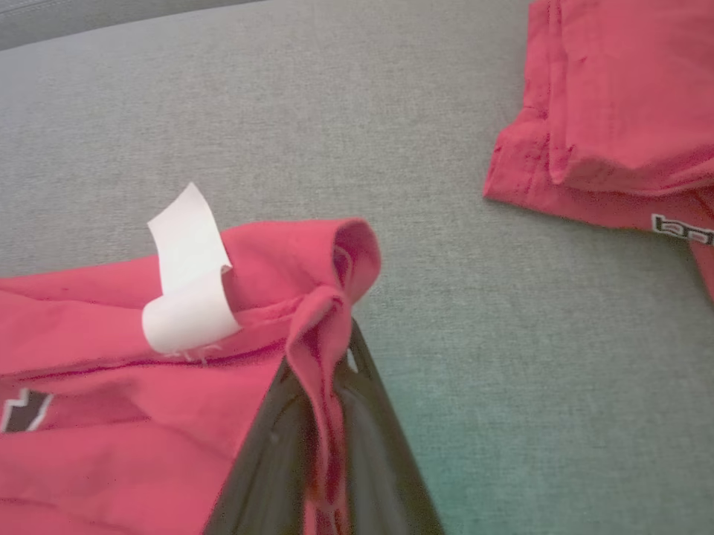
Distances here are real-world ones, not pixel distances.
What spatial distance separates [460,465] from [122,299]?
15.0cm

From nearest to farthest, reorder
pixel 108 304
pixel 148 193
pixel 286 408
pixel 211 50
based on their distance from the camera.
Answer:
pixel 286 408
pixel 108 304
pixel 148 193
pixel 211 50

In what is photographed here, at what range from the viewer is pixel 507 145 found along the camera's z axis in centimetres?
18.4

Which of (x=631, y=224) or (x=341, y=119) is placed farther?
(x=341, y=119)

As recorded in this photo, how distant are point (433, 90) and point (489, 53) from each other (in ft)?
0.173

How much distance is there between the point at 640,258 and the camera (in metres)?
0.184

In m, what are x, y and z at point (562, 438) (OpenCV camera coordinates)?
(0.084, 0.070, 0.150)

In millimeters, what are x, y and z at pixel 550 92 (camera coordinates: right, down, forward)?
(94, -85, 193)

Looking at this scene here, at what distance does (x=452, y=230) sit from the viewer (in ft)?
0.615

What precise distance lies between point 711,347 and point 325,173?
19.7cm

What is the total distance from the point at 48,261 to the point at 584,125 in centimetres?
26.1

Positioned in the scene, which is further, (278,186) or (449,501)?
(278,186)

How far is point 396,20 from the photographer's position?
10.70 inches

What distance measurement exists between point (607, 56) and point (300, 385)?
0.669ft

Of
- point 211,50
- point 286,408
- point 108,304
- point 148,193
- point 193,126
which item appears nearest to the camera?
point 286,408

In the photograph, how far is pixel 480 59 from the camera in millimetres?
247

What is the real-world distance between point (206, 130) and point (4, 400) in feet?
0.561

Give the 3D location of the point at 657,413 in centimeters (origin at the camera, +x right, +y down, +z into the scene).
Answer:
(12.5, 6.1, 15.6)

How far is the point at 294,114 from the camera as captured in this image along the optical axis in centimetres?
22.1

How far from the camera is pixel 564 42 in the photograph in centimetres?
19.5

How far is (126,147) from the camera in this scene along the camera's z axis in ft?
0.689

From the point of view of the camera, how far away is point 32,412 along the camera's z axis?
0.135 metres

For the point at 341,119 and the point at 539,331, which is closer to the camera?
the point at 539,331
